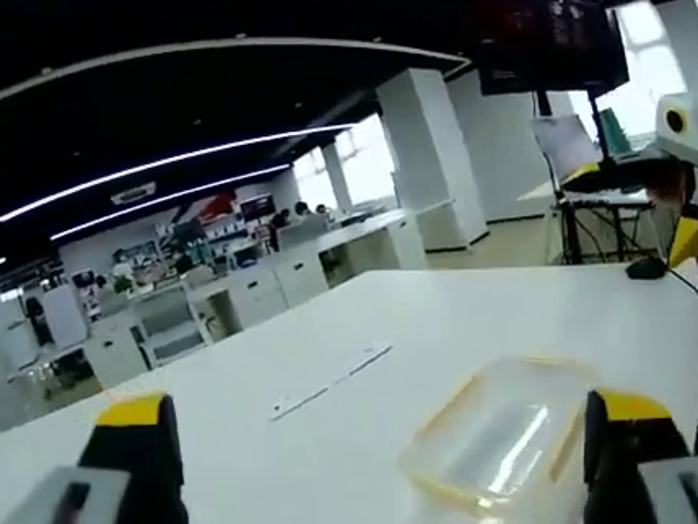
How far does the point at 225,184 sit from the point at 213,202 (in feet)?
1.331

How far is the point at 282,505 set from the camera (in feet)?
1.099

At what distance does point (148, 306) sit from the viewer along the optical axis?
2.076 metres

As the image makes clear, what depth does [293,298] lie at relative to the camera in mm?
2637

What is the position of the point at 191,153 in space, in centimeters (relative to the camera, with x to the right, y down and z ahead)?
(-250.7, -164.1, 478.8)

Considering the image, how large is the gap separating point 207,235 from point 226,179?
1214mm

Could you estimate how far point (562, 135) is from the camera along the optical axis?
0.827 metres

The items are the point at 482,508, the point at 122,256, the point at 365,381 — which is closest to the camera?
the point at 482,508

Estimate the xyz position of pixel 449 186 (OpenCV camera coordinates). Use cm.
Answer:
(130.4, -97.9, 424.4)

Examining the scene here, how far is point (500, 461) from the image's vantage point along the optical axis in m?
0.304

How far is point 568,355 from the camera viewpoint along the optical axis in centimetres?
42.7

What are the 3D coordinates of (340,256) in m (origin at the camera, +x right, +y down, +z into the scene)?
(-0.093, -0.064, 3.886)

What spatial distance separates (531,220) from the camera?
4.511 meters

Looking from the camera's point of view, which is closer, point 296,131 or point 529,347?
point 529,347

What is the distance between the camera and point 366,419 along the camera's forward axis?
0.477 metres

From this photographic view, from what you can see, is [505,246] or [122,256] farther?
[122,256]

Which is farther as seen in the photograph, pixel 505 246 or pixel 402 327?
pixel 505 246

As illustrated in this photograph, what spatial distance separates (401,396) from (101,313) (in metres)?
5.529

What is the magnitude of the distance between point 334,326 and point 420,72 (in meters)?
4.348

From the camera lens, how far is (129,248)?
575.3cm

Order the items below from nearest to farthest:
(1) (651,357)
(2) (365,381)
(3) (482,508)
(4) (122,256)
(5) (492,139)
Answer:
(3) (482,508) → (1) (651,357) → (2) (365,381) → (5) (492,139) → (4) (122,256)

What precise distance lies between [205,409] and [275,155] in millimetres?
6334

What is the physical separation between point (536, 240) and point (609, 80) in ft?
10.245
